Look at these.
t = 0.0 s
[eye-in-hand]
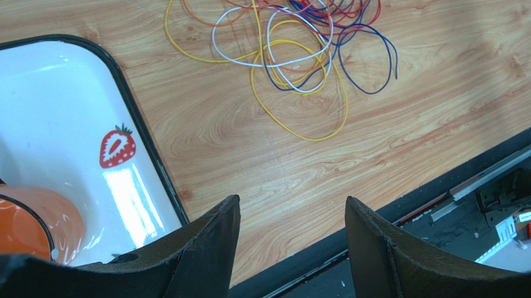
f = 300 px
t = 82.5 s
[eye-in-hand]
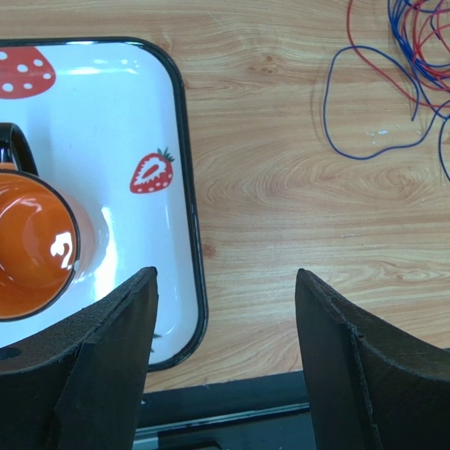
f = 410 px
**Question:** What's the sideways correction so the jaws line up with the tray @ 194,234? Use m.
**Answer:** Left 0.028 meters.

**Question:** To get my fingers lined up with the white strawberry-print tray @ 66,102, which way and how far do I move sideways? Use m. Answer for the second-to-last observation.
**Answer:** Left 0.209 meters.

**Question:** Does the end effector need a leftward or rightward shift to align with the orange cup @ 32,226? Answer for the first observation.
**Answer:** Left.

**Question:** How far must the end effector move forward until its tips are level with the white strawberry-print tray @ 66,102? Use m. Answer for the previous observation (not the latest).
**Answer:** 0.134 meters.

